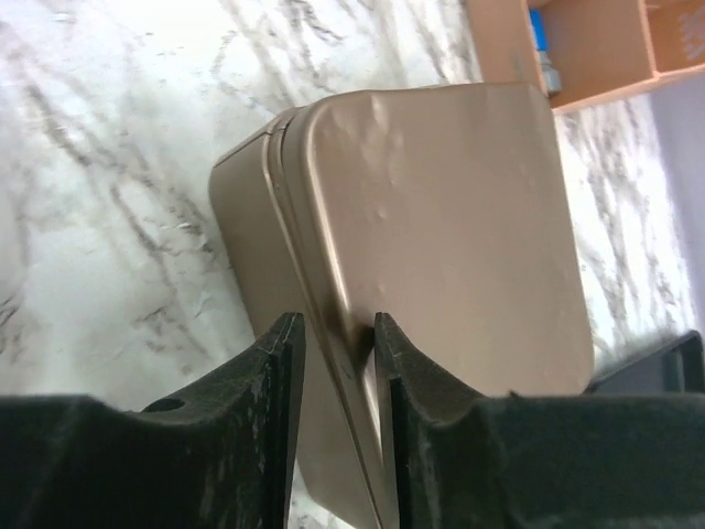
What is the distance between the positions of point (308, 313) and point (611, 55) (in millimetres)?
304

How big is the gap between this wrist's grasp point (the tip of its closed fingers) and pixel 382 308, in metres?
0.016

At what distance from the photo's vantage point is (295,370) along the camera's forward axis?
11.8cm

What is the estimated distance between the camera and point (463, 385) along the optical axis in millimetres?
83

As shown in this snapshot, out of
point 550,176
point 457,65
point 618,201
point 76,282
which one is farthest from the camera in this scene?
point 618,201

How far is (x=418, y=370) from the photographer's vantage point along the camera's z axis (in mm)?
91

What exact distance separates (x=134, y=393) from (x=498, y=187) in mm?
181

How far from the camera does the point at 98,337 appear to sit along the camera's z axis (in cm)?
15.8

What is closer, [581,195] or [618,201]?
[581,195]

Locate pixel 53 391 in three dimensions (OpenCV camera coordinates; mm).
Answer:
(-105, 43, 148)

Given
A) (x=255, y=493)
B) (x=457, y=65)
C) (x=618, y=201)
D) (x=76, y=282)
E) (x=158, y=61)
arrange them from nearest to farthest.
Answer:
(x=255, y=493)
(x=76, y=282)
(x=158, y=61)
(x=457, y=65)
(x=618, y=201)

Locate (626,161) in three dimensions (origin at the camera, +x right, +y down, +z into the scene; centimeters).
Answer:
(30.7, -12.1, 48.5)

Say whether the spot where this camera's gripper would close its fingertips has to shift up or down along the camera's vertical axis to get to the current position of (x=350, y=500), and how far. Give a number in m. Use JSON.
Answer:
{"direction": "down", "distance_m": 0.075}

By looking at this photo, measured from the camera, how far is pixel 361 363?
0.468ft

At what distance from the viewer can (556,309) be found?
237 mm

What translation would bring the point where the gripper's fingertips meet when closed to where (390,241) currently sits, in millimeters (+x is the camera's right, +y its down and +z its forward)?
(18, -29, 5)

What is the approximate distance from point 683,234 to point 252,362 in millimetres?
695

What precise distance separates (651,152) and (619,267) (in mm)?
195

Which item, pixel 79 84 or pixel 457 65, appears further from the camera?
pixel 457 65

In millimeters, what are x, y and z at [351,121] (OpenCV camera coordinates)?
(-1, -49, 146)

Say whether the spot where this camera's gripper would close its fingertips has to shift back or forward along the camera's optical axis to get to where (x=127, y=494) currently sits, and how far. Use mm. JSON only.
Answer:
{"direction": "back", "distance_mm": 109}

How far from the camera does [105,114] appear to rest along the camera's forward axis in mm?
164

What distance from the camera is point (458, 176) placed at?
0.186 metres

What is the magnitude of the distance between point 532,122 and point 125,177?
20.3cm

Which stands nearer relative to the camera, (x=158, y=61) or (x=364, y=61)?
(x=158, y=61)

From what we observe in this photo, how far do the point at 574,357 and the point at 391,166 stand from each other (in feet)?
0.555

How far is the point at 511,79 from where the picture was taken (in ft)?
0.998
